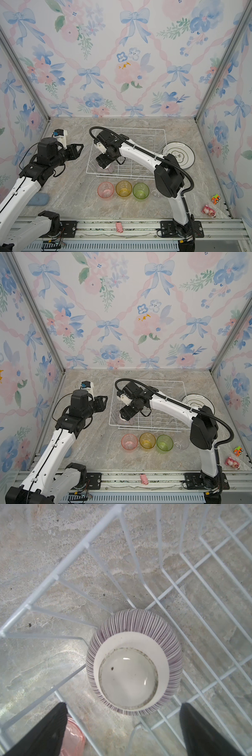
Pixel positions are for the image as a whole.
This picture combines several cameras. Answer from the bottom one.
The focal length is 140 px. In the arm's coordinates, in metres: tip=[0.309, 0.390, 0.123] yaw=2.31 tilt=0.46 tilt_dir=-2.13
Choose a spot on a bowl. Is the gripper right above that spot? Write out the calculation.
Bowl: at (134, 663)
Going straight down, the gripper lands at: (125, 694)
Offset right in the picture ≈ 0.008 m
Offset up in the picture ≈ 0.025 m
Picture right, in the arm's axes = (cos(yaw), sin(yaw)) = (cos(2.31), sin(2.31)) = (-0.674, 0.739)
Picture up, in the arm's axes = (-sin(yaw), cos(yaw)) = (-0.739, -0.674)
Move = offset right · picture right + offset up · picture up = 0.008 · (-0.674, 0.739) + 0.025 · (-0.739, -0.674) = (-0.024, -0.011) m
Target = tip + move = (0.309, 0.390) + (-0.024, -0.011) = (0.285, 0.379) m
Length of the move = √((-0.024)² + (-0.011)²) = 0.026 m
Lined up (within 0.02 m)? 0.026 ≥ 0.02, so no
